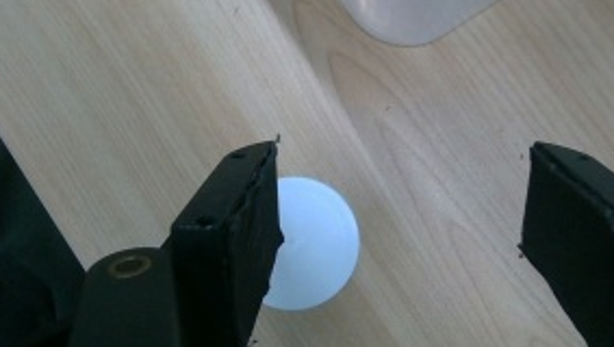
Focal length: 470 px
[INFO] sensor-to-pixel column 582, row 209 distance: 0.08 m
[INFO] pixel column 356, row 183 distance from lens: 0.20 m
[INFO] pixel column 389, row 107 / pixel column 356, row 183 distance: 0.04 m
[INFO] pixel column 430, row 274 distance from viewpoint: 0.19 m
